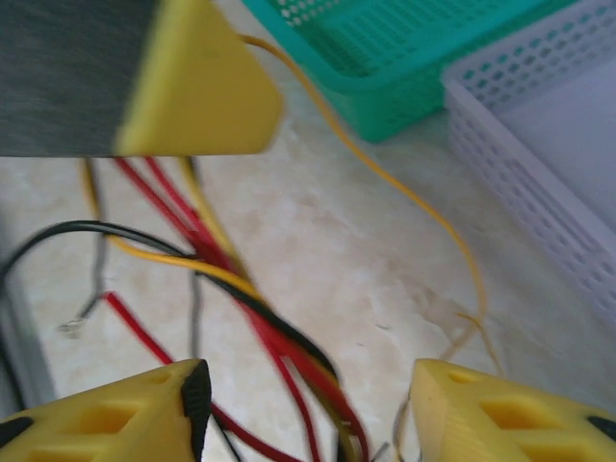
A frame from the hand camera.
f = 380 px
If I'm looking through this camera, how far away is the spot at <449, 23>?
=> Its depth is about 16.2 inches.
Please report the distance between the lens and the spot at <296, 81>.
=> 16.6 inches, roughly.
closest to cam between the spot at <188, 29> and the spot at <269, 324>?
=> Going with the spot at <188, 29>.
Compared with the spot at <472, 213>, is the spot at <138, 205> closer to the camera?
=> no
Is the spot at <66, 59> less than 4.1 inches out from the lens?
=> yes
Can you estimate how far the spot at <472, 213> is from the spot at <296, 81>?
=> 9.4 inches or so.
